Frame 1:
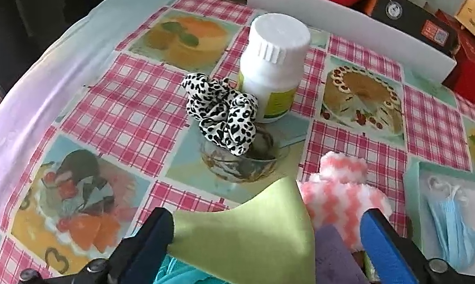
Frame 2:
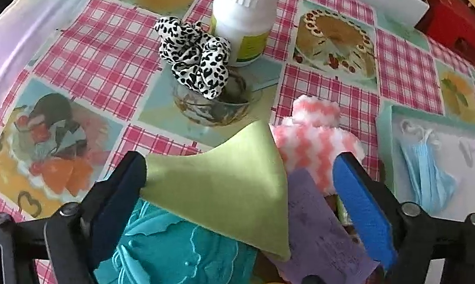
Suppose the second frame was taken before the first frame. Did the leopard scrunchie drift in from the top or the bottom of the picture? The top.
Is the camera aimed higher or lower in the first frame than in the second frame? Higher.
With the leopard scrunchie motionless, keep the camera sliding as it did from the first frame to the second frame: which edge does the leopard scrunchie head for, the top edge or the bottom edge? The top edge.
